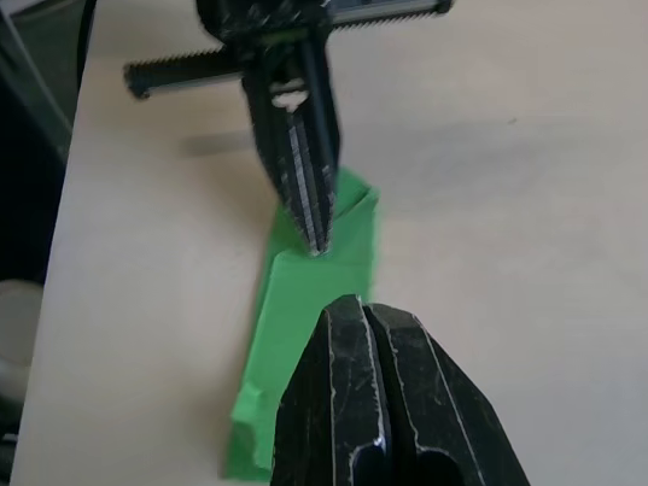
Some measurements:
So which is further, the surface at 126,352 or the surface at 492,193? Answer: That's the surface at 492,193.
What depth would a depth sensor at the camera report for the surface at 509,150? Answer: It's 192 mm away.
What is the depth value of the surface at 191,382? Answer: The camera is 141 mm from the surface at 191,382.
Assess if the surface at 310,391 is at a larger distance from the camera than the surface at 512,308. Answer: no
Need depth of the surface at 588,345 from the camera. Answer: That's 139 mm.
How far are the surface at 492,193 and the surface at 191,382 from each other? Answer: roughly 126 mm
